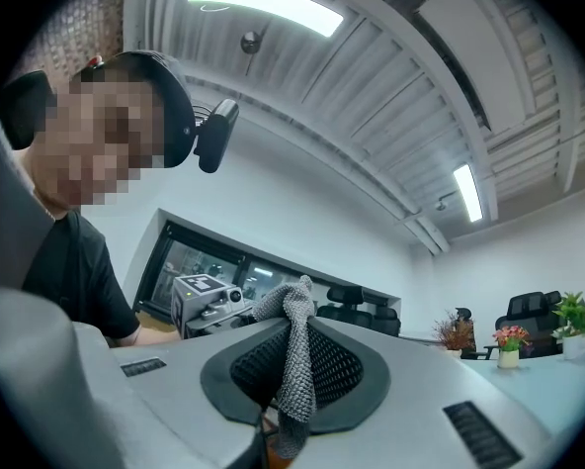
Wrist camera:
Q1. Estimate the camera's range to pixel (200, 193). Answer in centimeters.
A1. 155.3 cm

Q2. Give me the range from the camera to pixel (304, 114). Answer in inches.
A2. 53.9 in

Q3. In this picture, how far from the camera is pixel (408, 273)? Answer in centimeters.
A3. 287.6 cm

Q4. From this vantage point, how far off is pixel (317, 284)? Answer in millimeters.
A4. 2044 mm

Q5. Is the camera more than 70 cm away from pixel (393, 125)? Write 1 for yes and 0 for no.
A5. 1

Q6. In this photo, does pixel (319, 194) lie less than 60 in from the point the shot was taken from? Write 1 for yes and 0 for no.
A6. 0

